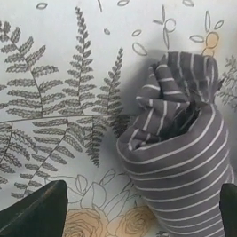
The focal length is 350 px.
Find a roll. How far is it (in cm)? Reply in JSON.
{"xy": [176, 155], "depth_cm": 15.3}
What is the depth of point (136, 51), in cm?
17.0
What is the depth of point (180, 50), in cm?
18.5
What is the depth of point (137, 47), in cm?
16.9
